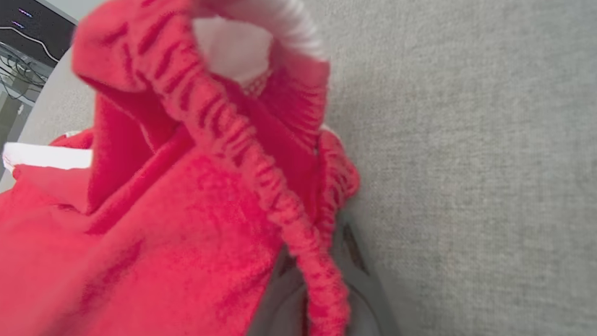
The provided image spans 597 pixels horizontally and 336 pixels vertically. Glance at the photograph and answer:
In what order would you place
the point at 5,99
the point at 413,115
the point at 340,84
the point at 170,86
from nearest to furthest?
1. the point at 170,86
2. the point at 413,115
3. the point at 340,84
4. the point at 5,99

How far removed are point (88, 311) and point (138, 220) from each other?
41 millimetres

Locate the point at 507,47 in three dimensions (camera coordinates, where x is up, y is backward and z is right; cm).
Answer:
(3.4, -9.8, 5.9)

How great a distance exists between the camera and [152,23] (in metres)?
0.065

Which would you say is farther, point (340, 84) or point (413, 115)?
point (340, 84)

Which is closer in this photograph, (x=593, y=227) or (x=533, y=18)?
(x=593, y=227)

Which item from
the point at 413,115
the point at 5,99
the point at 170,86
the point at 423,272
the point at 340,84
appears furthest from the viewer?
the point at 5,99

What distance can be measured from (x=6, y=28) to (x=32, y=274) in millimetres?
1442

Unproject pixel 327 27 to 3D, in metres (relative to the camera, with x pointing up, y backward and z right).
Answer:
(0.059, -0.153, 0.012)

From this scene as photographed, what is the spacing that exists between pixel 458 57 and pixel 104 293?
0.434 feet

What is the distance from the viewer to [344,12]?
15.1 cm

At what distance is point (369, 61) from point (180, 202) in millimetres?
81

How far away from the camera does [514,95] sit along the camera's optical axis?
9.1 centimetres

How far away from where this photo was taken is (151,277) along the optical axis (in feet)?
0.344

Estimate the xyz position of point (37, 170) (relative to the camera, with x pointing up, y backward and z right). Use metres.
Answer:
(-0.001, -0.184, -0.131)

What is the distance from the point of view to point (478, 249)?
0.082 m

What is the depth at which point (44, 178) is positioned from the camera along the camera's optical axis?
0.176 metres

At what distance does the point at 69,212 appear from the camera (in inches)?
6.14

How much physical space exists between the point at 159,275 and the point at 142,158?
0.124ft

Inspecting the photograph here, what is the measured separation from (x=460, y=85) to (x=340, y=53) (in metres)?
0.054

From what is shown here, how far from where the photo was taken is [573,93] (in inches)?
3.24

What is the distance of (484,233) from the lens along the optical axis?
83 millimetres
